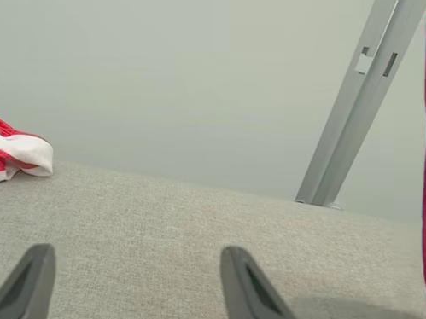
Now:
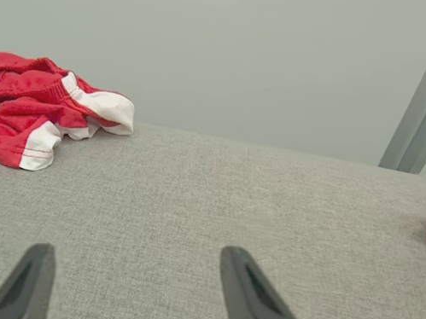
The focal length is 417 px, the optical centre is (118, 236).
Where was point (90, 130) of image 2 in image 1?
[8, 173]
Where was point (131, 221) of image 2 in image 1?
hidden
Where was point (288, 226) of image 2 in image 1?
[195, 265]
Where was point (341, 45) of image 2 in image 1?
[255, 86]
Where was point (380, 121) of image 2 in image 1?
[294, 155]
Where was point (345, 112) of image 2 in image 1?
[262, 147]
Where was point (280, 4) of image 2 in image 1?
[197, 49]
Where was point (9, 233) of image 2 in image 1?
out of view
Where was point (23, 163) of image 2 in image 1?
out of view
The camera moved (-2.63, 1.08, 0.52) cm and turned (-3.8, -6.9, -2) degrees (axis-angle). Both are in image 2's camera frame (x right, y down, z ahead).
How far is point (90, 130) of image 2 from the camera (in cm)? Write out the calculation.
Match in image 1: (8, 173)
Lens distortion: small
With the camera's turn undone = (8, 173) rotated by (3.8, 6.9, 2) degrees = (62, 143)
Shift in x = 62 − 90 = -28 px
Pixels from centre = 62 − 118 = -56 px
Depth = (focal length × move right − pixels from centre × move ahead) / shift = (417 × (-2.63) − (-56) × 0.52) / (-28) = (-1096.71 − (-29.12)) / (-28) = -1067.59 / (-28) = 38.1 cm
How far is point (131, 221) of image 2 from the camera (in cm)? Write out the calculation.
Match in image 1: hidden, so can't triangulate
Depth ≈ 28.3 cm
